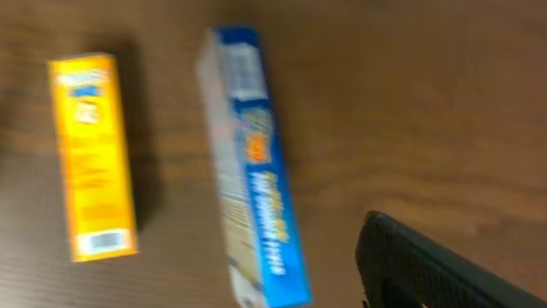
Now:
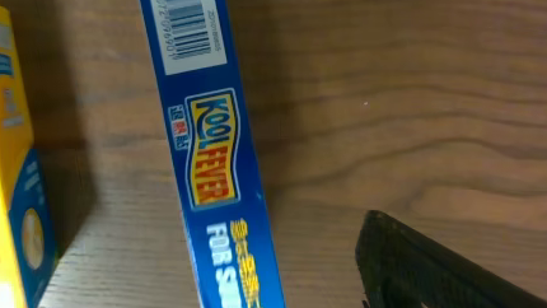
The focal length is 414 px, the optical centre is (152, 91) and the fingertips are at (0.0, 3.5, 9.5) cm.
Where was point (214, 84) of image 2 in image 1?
[258, 105]
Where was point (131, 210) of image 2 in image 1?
[184, 205]
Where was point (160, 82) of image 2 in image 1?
[231, 103]
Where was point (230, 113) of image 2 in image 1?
[269, 122]
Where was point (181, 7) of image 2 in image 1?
[241, 68]
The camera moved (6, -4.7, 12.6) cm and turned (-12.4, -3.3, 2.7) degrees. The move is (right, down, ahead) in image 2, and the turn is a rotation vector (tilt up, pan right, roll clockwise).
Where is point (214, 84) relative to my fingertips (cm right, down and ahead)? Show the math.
Same point in image 1: (258, 105)
Lens distortion: small
Corrected for the turn = (258, 105) rotated by (12.4, 3.3, -2.7) degrees = (284, 8)
Shift in y = 8 - 84 = -76 px
Pixels from centre = 8 - 91 = -83 px
Depth = (focal length * move down - pixels from centre * move ahead) / shift = (414 * (-4.7) - (-83) * 12.6) / (-76) = (-1945.8 - (-1045.8)) / (-76) = -900 / (-76) = 11.8 cm
Right of the camera = (x - centre x) * depth / focal length = (214 - 152) * 11.8 / 414 = 1.8 cm
Down from the camera = (y - centre y) * depth / focal length = (84 - 91) * 11.8 / 414 = -0.2 cm
From the fingertips = (right, down, depth) - fingertips = (1.8, -0.2, 11.8) - (0.0, 3.5, 9.5) = (1.8, -3.7, 2.3) cm
Between the fingers? no
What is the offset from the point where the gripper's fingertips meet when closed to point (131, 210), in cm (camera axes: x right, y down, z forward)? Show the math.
Same point in image 1: (184, 205)
Lens distortion: small
Corrected for the turn = (184, 205) rotated by (12.4, 3.3, -2.7) degrees = (210, 111)
Shift in y = 111 - 210 = -99 px
Pixels from centre = 111 - 91 = 20 px
Depth = (focal length * move down - pixels from centre * move ahead) / shift = (414 * (-4.7) - 20 * 12.6) / (-99) = (-1945.8 - 252) / (-99) = -2197.8 / (-99) = 22.2 cm
Right of the camera = (x - centre x) * depth / focal length = (131 - 152) * 22.2 / 414 = -1.1 cm
Down from the camera = (y - centre y) * depth / focal length = (210 - 91) * 22.2 / 414 = 6.4 cm
From the fingertips = (right, down, depth) - fingertips = (-1.1, 6.4, 22.2) - (0.0, 3.5, 9.5) = (-1.1, 2.9, 12.7) cm
Between the fingers? no
